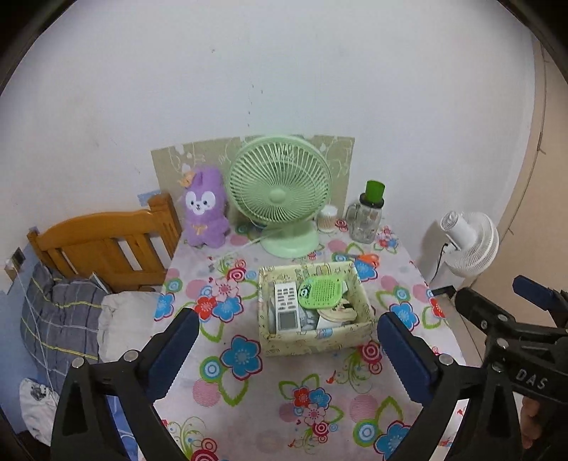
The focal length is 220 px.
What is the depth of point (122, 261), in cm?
70.9
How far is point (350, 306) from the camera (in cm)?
42.1
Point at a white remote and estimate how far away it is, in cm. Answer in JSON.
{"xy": [284, 292], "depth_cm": 42.9}
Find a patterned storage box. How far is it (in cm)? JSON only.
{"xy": [290, 343], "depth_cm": 33.0}
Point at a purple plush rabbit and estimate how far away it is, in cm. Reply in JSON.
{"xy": [206, 195], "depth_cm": 55.0}
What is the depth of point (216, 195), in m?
0.56
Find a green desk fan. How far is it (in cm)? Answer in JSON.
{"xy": [279, 183], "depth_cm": 39.4}
